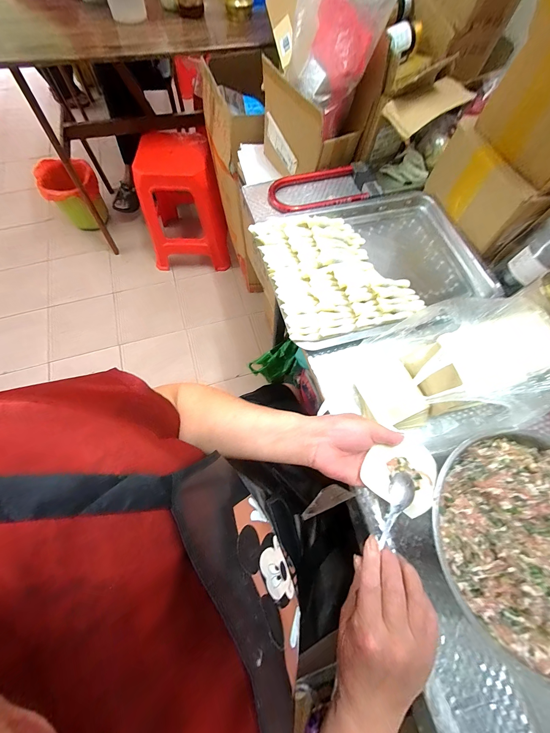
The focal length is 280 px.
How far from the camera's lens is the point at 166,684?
0.159 metres

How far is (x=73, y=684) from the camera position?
13.4 centimetres

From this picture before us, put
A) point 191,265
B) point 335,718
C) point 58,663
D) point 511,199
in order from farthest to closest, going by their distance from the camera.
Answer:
point 191,265, point 511,199, point 335,718, point 58,663

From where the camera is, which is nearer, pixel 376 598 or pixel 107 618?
pixel 107 618

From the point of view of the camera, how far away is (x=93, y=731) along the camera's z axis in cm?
12.9

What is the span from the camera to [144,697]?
0.149m

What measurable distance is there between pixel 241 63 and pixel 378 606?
1329mm

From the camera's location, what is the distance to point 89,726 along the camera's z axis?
130mm

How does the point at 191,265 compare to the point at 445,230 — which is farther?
the point at 191,265

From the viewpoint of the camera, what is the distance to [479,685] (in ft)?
0.981

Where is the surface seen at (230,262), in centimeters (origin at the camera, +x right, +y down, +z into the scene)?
(-23.2, -54.6, 145.2)

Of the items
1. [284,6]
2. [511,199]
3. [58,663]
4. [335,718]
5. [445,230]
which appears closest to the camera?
[58,663]

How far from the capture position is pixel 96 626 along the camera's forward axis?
0.497 ft

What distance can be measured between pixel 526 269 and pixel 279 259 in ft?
1.305

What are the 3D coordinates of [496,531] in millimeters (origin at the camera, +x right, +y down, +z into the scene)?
(244, 183, 305)

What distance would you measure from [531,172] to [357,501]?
534 millimetres

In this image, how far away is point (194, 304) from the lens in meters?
1.380

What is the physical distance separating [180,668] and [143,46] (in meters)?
1.396

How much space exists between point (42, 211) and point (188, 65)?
3.803 ft

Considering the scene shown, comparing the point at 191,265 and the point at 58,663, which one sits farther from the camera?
the point at 191,265

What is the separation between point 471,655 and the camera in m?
0.307

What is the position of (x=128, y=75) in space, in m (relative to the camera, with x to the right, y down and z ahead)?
(-0.546, -1.082, 1.027)

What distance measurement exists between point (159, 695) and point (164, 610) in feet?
0.120
